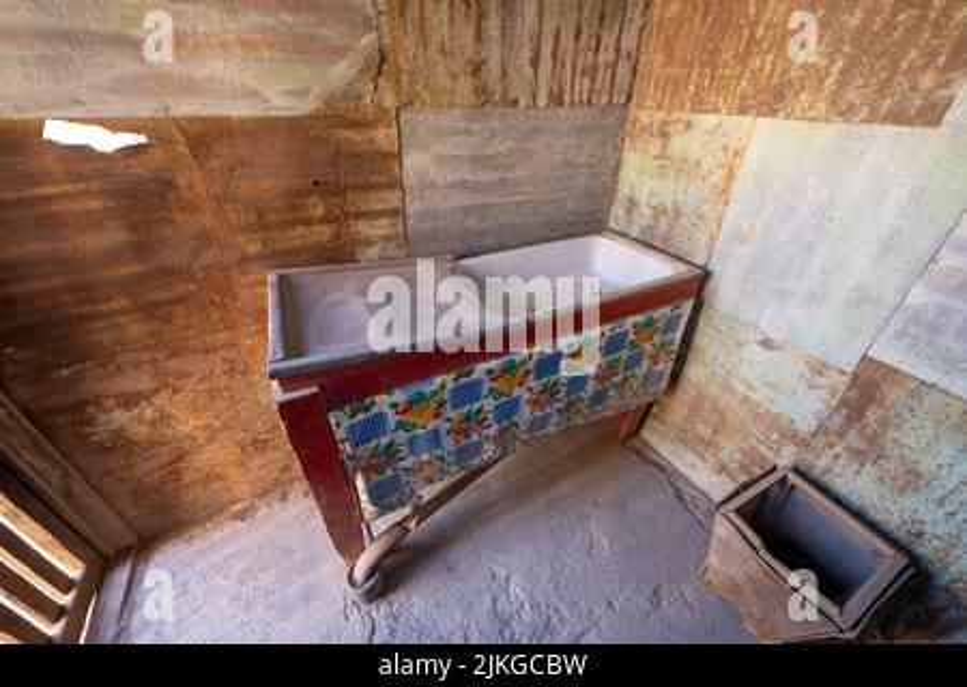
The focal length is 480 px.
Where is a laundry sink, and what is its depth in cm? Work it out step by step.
Pixel: (463, 389)
Edge pixels: (286, 428), (695, 290)
Size in the image = sqrt((695 - 286)**2 + (428 - 290)**2) = 432 px
Actual size ~ 106.1 cm
Depth = focal length * actual size / size in the image = 480 * 106.1 / 432 = 117.9 cm
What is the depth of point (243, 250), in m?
1.180
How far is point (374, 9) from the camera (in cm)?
107.1
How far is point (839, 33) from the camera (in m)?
0.988
